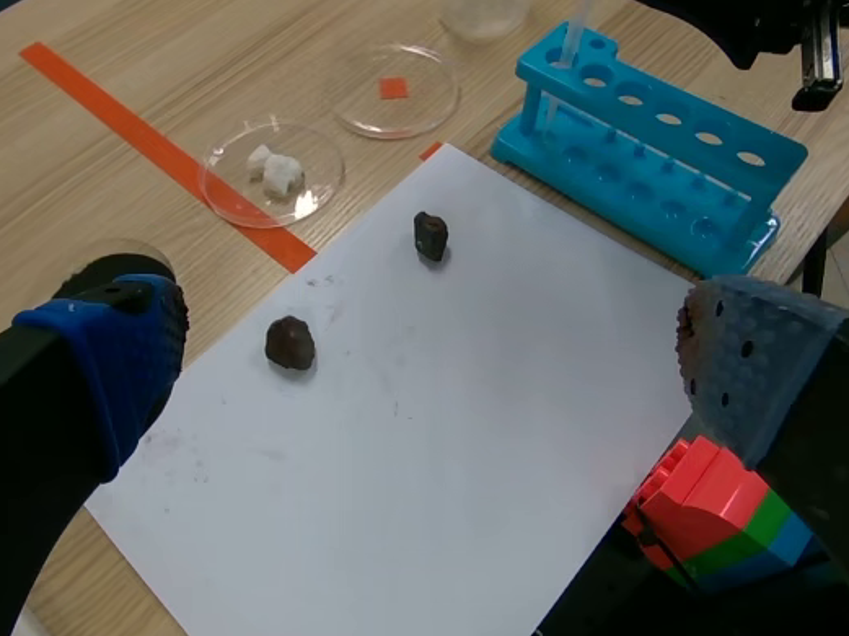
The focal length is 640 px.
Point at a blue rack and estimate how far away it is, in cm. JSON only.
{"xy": [646, 176], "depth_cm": 36.9}
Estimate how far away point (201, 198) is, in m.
0.408
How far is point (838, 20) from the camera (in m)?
0.236
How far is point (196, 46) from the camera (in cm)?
49.3
